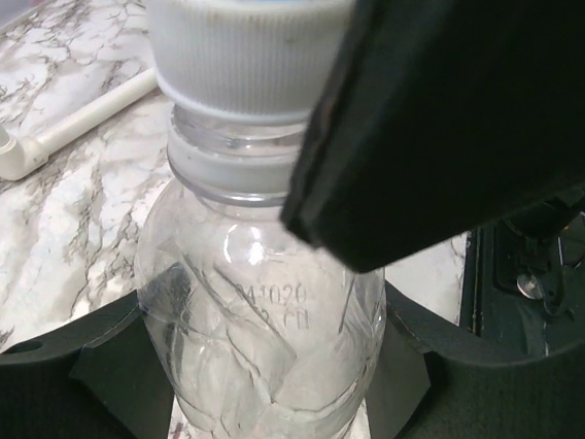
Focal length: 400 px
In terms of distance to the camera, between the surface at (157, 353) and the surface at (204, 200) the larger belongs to the surface at (157, 353).
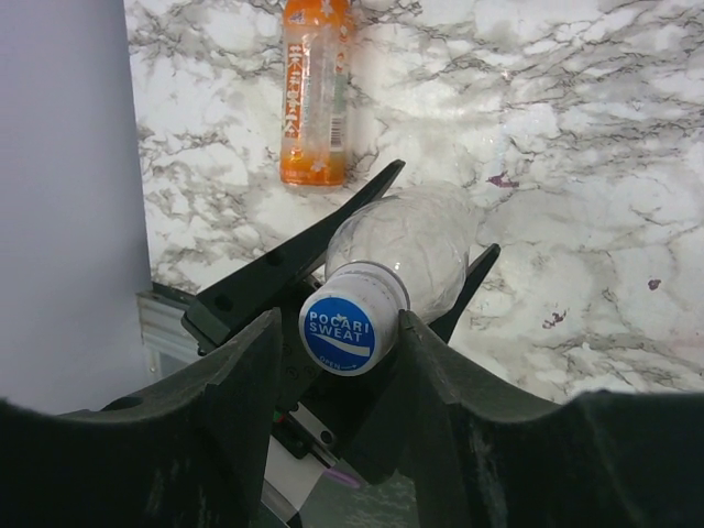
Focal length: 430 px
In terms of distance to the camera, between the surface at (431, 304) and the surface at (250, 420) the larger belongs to the surface at (431, 304).
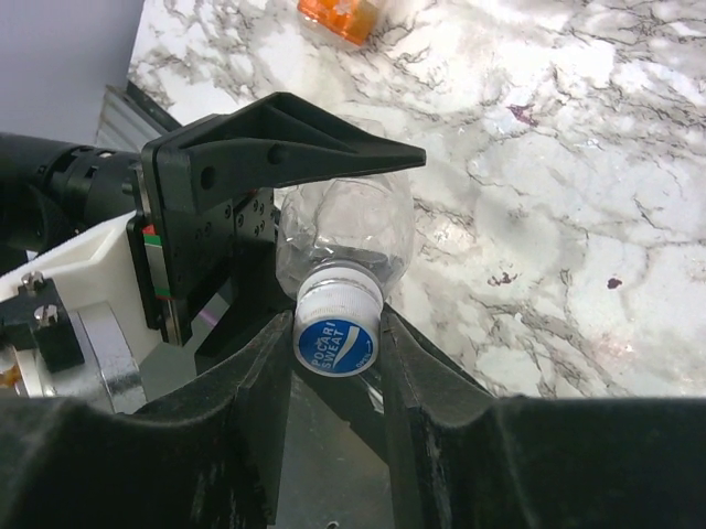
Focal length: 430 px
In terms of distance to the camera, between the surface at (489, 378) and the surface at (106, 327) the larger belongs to the surface at (489, 378).
